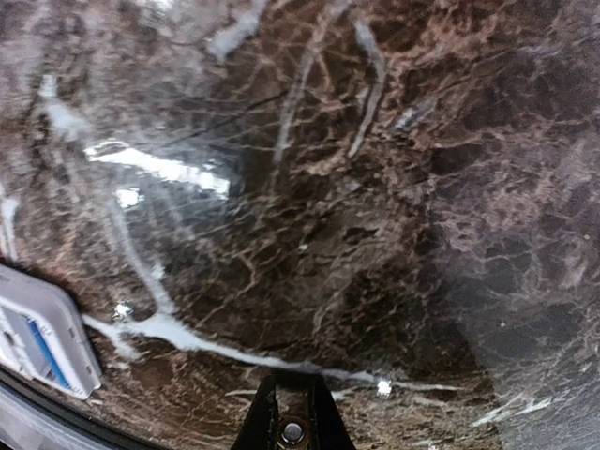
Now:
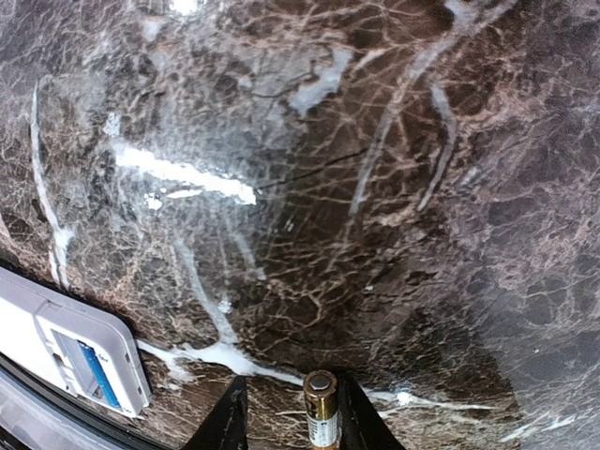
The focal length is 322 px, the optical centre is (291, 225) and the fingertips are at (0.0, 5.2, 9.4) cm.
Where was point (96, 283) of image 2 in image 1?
[40, 254]
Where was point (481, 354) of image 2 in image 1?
[439, 327]
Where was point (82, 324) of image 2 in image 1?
[26, 297]
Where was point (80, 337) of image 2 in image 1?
[23, 311]
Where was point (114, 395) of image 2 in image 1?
[62, 373]
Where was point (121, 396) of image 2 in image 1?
[68, 374]
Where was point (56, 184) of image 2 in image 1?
[2, 152]
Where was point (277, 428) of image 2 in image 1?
[230, 410]
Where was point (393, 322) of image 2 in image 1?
[334, 287]
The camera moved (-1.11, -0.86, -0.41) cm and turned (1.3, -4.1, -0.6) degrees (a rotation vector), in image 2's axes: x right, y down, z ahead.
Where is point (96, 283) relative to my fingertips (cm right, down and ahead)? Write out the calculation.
In image 1: (40, 254)
Lens distortion: too large to triangulate
Estimated depth: about 9.1 cm
Right of the camera: about -6.4 cm
Down from the camera: about 1.9 cm
From the fingertips = (right, down, depth) - fingertips = (-6.4, 1.9, 9.1) - (0.0, 5.2, 9.4) = (-6.4, -3.3, -0.3) cm
Between the fingers? no
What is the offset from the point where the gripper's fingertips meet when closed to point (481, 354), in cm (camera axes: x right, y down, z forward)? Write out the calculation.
In image 1: (439, 327)
Lens distortion: too large to triangulate
Estimated depth: about 8.1 cm
Right of the camera: about 5.8 cm
Down from the camera: about 3.9 cm
From the fingertips = (right, down, depth) - fingertips = (5.8, 3.9, 8.1) - (0.0, 5.2, 9.4) = (5.8, -1.3, -1.3) cm
Between the fingers? no
